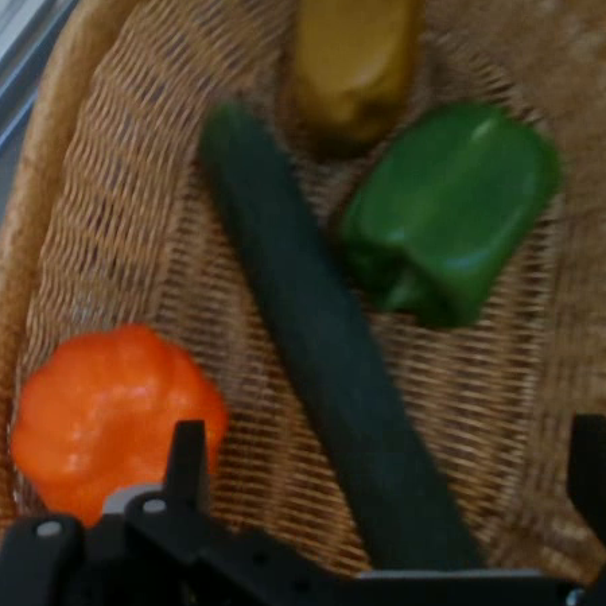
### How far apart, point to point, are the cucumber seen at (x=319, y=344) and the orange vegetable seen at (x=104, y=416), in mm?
The cucumber seen at (x=319, y=344) and the orange vegetable seen at (x=104, y=416) are 84 millimeters apart.

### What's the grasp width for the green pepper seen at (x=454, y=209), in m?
The span of the green pepper seen at (x=454, y=209) from edge to edge is 0.060 meters.

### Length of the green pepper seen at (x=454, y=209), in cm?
At its longest, the green pepper seen at (x=454, y=209) measures roughly 8.9 centimeters.

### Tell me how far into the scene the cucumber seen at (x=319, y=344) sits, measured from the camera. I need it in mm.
In this image, the depth of the cucumber seen at (x=319, y=344) is roughly 304 millimeters.

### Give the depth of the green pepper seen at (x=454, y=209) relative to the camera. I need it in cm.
From the viewpoint of this photo, the green pepper seen at (x=454, y=209) is 29.8 centimeters away.

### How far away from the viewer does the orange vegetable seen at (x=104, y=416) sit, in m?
The estimated depth of the orange vegetable seen at (x=104, y=416) from the camera is 0.294 meters.

